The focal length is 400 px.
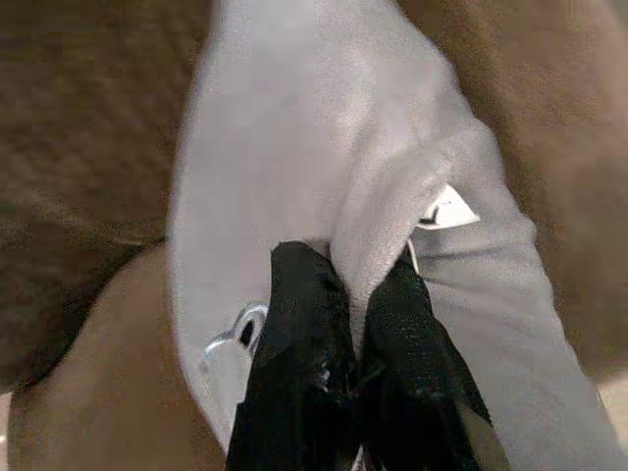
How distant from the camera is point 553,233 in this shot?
22.8cm

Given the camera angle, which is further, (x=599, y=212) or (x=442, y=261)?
(x=599, y=212)

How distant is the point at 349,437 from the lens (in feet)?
0.199

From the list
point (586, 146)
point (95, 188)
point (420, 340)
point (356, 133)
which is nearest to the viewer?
point (420, 340)

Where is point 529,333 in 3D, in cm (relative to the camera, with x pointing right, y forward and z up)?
(6.4, 11.9, -3.0)

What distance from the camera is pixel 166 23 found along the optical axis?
0.317m

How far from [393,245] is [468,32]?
20.4 centimetres

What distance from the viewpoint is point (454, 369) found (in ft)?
0.193

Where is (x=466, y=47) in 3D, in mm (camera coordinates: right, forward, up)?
(86, 223, 105)

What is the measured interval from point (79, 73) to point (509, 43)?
35.1 cm

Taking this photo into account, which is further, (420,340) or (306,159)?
(306,159)

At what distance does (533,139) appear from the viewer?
0.219 meters

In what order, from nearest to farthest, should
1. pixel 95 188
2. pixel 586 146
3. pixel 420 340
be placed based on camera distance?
pixel 420 340
pixel 586 146
pixel 95 188

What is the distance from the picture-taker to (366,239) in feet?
0.239

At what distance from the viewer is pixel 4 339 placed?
1.654 ft

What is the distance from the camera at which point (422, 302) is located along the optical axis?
66 millimetres

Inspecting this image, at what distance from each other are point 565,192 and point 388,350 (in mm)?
208

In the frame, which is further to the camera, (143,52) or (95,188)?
(95,188)

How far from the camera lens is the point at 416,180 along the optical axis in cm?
7.3

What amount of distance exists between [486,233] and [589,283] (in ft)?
0.524

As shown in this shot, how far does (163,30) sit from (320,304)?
33.5 cm

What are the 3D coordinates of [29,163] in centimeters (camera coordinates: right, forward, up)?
(-30.0, 41.6, 7.3)
